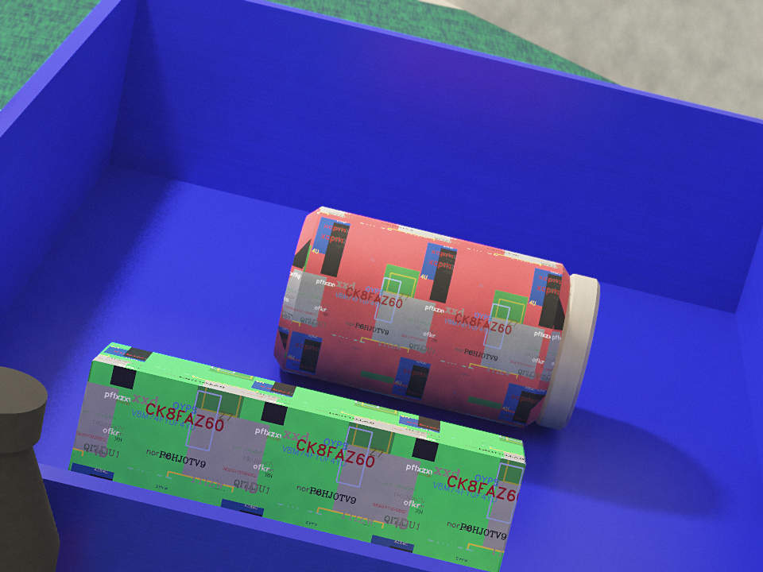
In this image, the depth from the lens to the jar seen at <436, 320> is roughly 98.5 cm.
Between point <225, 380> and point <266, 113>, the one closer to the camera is point <225, 380>.
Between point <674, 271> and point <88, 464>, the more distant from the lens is point <674, 271>.
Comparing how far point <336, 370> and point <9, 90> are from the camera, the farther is point <9, 90>.
